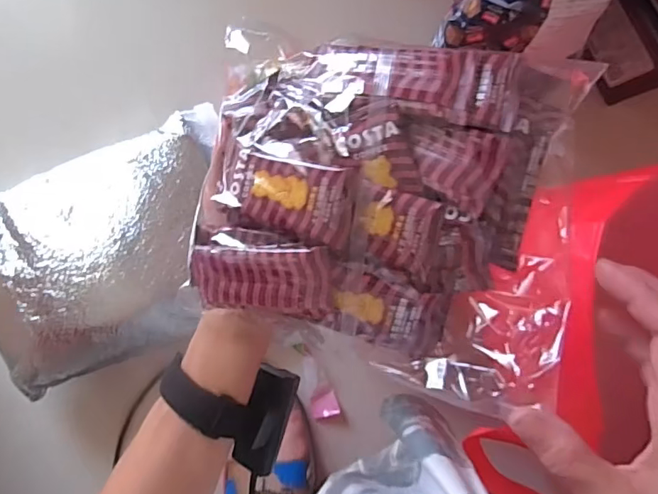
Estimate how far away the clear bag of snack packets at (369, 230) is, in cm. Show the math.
Endpoints: (578, 60), (482, 415)
Physical size ≈ 22.9 cm
Size in pixels = sqrt((578 - 482)^2 + (415 - 60)^2) = 368 px
Focal length ≈ 500 px
Depth = focal length * physical size / size in pixels = 500 * 22.9 / 368 = 31.1 cm
